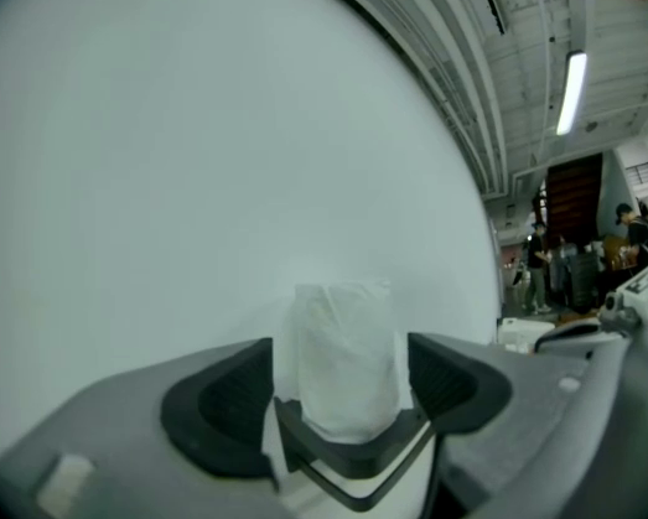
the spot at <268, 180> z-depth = 170 mm
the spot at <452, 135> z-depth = 1393 mm
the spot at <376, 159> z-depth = 305 mm
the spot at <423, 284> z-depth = 377 mm
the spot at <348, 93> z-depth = 282 mm
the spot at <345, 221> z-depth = 236 mm
